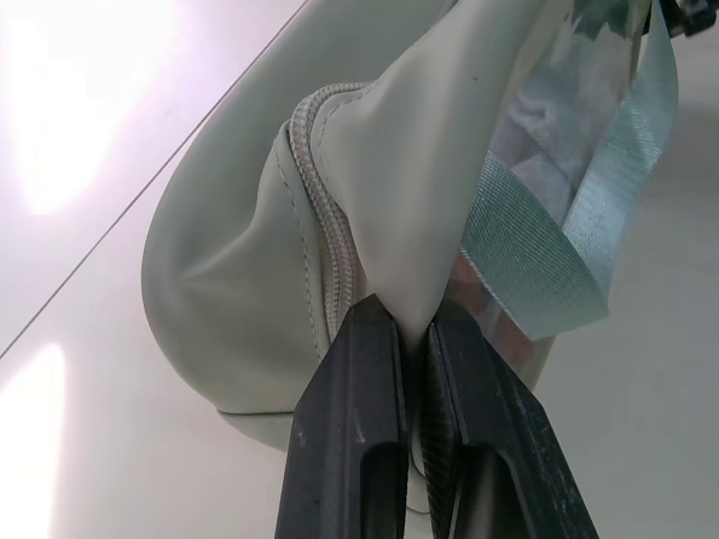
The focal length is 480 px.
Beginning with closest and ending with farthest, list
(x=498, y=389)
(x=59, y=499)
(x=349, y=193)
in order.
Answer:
1. (x=498, y=389)
2. (x=349, y=193)
3. (x=59, y=499)

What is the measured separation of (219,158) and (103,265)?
0.239 m

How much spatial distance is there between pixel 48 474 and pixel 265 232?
0.222m

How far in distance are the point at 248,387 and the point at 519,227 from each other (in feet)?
0.248

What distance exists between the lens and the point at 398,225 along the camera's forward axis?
0.263ft

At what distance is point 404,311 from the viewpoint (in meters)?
0.081

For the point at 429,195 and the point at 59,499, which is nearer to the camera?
the point at 429,195

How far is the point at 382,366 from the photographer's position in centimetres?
6.9

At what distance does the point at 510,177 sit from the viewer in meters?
0.092

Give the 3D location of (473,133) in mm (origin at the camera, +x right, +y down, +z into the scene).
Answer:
(19, -23, 80)

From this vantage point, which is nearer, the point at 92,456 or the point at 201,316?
the point at 201,316

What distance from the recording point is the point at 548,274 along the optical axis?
4.36 inches

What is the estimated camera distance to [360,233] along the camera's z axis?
0.087 metres

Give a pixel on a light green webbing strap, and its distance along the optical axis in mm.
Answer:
(551, 260), 108 mm

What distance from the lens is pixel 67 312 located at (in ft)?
0.963

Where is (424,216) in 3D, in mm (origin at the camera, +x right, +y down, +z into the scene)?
(10, -8, 77)

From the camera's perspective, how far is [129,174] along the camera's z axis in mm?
357

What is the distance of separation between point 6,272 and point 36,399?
4.49 inches
